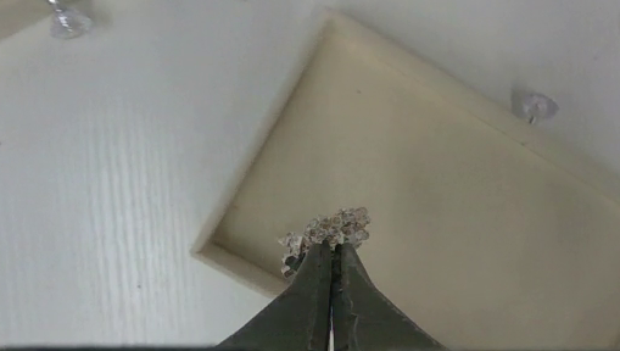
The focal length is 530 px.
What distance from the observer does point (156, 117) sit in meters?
0.273

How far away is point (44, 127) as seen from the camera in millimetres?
274

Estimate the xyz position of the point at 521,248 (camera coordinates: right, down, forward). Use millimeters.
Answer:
(113, 38, 272)

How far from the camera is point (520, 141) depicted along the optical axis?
26.7 cm

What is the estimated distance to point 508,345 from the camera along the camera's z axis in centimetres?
27.5

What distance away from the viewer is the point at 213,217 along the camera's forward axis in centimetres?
25.1

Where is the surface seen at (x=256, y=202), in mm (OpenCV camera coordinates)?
(-27, 14, 271)

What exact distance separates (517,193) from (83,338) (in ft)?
0.790

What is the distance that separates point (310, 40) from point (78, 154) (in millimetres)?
131

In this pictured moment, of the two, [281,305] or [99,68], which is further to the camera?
[99,68]

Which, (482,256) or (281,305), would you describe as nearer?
(281,305)

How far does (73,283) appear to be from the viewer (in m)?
0.279

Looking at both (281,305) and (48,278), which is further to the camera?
(48,278)

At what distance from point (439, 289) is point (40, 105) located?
8.85 inches

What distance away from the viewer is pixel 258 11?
26.9cm

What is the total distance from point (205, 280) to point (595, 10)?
24.7 cm

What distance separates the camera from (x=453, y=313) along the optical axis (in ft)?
0.897

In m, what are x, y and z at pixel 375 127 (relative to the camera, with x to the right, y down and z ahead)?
(0.034, -0.024, 0.268)

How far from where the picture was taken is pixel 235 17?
10.59 inches

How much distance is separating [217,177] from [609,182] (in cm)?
20.2

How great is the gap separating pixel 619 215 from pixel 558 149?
0.050 m
